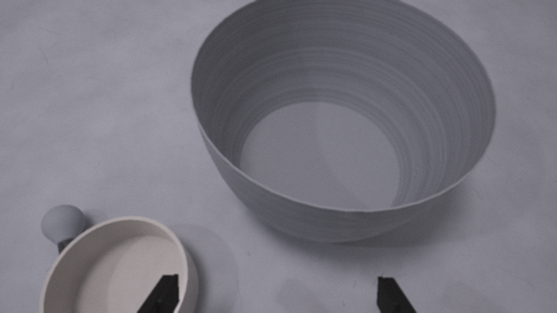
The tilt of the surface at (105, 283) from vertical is 90 degrees.
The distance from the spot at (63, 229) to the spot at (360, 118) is 25.3 cm.
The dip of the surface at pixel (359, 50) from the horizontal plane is 80 degrees.
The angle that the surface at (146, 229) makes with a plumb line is 0 degrees.
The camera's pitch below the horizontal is 58 degrees.
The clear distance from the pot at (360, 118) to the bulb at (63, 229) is 10.7 cm.
